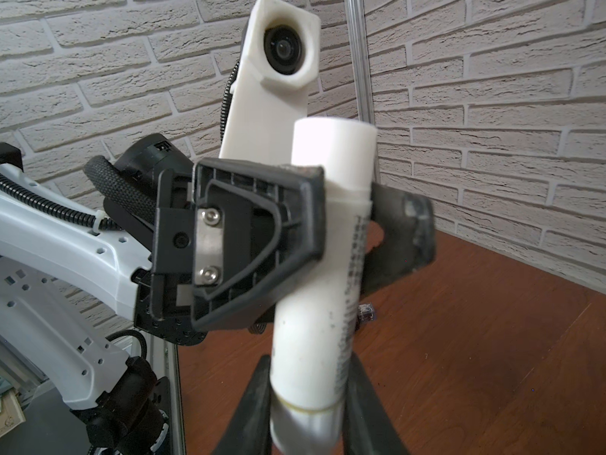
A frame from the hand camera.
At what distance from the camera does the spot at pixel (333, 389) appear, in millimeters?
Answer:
72 millimeters
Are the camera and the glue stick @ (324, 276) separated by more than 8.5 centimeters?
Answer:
no
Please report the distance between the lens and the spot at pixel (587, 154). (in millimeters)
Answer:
420 millimeters
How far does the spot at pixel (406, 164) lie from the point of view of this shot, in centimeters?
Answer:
76.5 centimeters
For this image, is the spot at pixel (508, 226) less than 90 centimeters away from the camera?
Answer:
yes
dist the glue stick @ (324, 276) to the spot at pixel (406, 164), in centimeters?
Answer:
78.9 centimeters
